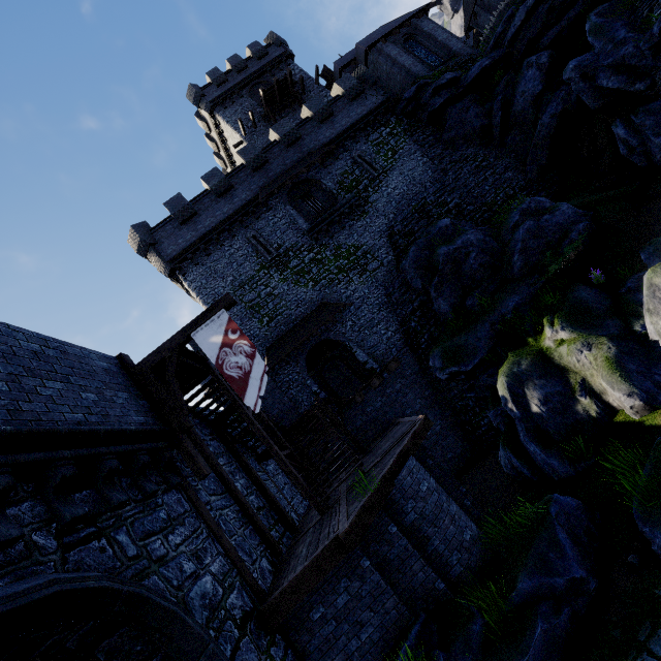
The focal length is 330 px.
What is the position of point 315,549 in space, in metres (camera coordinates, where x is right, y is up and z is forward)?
(-0.34, -4.99, 7.52)

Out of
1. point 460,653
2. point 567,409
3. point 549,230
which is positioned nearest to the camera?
point 460,653

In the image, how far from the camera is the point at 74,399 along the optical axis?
6066mm

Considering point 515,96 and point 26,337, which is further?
point 515,96

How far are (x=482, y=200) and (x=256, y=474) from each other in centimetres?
2024

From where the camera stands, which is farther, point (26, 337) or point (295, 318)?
point (295, 318)

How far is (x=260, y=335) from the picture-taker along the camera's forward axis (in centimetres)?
1966

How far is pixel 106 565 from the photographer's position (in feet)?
15.6

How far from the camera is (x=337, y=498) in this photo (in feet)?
36.0

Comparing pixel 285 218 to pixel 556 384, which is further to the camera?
pixel 285 218

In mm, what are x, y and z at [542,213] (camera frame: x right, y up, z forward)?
(10656, 5886, 16594)

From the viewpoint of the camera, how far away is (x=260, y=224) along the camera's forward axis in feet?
71.5

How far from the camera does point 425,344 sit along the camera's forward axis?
18.5m

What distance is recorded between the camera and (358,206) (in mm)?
21641

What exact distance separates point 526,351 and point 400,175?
1569 cm

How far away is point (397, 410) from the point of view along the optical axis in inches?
710

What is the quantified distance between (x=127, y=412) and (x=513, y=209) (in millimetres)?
18691

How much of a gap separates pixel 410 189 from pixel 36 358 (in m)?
21.8

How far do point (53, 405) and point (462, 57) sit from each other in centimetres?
3245

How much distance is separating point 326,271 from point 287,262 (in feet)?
8.42

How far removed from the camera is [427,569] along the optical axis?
755 centimetres

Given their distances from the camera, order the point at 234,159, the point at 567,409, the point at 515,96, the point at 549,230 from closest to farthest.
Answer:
the point at 567,409, the point at 549,230, the point at 515,96, the point at 234,159

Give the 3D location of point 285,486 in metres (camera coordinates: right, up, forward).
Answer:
(-2.09, -7.28, 15.38)
